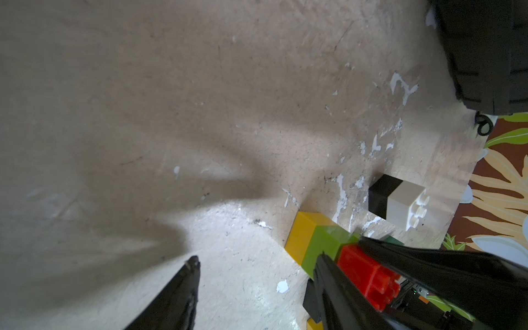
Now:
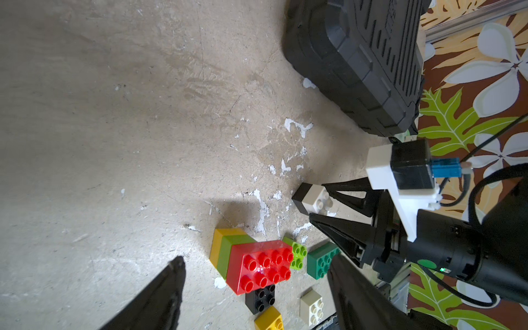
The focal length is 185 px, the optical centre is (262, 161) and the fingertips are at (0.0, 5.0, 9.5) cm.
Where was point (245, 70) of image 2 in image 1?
out of view
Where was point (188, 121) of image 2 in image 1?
[279, 56]
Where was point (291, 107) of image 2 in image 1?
[404, 55]
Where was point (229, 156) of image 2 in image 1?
[320, 123]
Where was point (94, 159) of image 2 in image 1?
[131, 110]
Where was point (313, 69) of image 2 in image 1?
out of view
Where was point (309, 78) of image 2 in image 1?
[436, 8]
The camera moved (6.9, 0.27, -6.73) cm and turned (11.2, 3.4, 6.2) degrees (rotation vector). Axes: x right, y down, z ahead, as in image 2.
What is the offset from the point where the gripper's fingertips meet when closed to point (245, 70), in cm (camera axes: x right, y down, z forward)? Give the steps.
In image 1: out of view, so can't triangulate
Depth ≈ 21.0 cm
Right of the camera ≈ -1.9 cm
Down from the camera ≈ -9.7 cm
Offset = (right, down, depth) - fingertips = (-1.9, -9.7, 21.0) - (0.0, 5.0, 9.5) = (-1.9, -14.7, 11.5) cm
Would closing now pinch that exact spot? no
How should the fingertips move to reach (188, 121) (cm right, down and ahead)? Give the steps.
In image 1: (279, 56)
Lens distortion: small
Without the rotation = (279, 56) rotated by (-11.2, -3.4, -6.2) degrees = (258, 99)
Disparity in x = 258 - 188 = 70 px
Pixels from centre = 258 - 262 = -4 px
Depth = (focal length * move right - pixels from centre * move ahead) / disparity = (185 * 6.9 - (-4) * (-6.73)) / 70 = (1276.5 - 26.92) / 70 = 1249.58 / 70 = 17.9 cm
Right of the camera ≈ -7.1 cm
Down from the camera ≈ -3.7 cm
Offset = (right, down, depth) - fingertips = (-7.1, -3.7, 17.9) - (0.0, 5.0, 9.5) = (-7.1, -8.7, 8.4) cm
Would closing now pinch that exact spot? no
